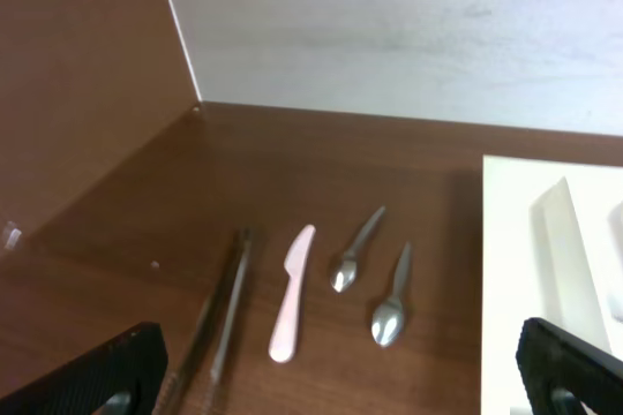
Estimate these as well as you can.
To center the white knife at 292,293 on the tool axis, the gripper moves 5 cm to the left and 17 cm down.
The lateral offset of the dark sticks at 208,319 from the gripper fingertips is 13 cm to the left.
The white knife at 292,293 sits 29 cm from the gripper's fingertips.
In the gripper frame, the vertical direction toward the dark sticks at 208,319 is down.
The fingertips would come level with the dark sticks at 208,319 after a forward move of 21 cm.
